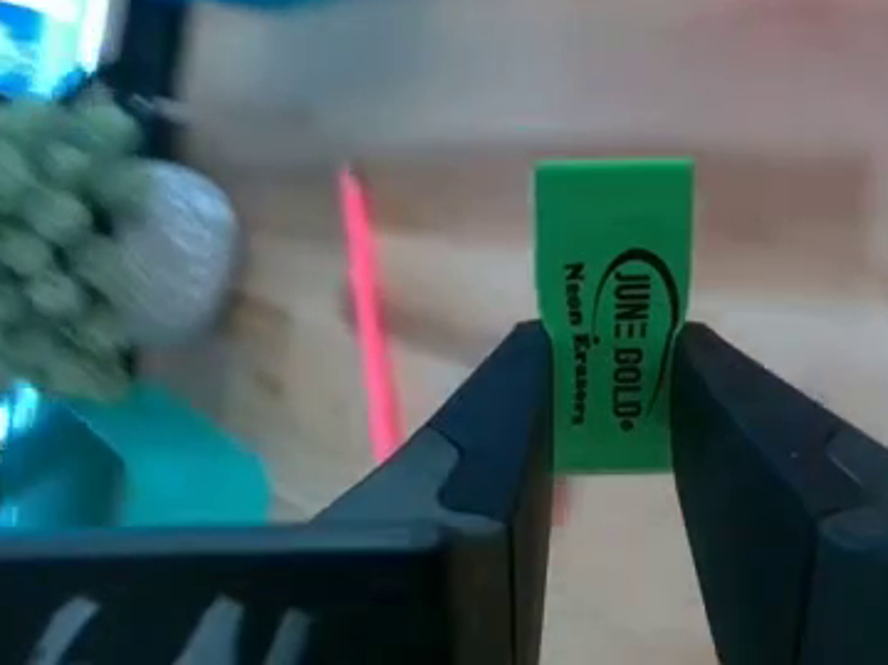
Input: Looking at the gripper camera image, is the green eraser narrower than 0.007 m? Return a boolean.
Output: false
Input: hey, quick one: which side does the green eraser need to scoot toward to be centred horizontally in the picture?
Output: left
